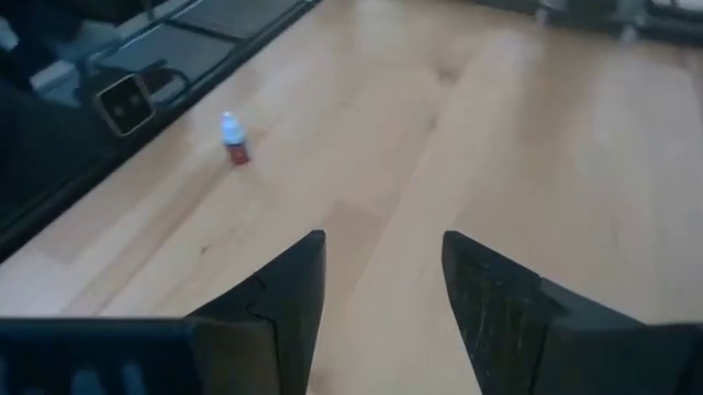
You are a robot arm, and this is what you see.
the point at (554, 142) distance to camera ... 33.7 cm.
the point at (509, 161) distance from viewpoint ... 31.9 cm.
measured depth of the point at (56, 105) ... 34.9 cm.
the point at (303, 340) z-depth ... 8.0 cm.
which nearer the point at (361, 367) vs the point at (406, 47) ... The point at (361, 367).
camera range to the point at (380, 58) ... 42.8 cm.
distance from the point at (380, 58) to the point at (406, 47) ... 4.4 cm.
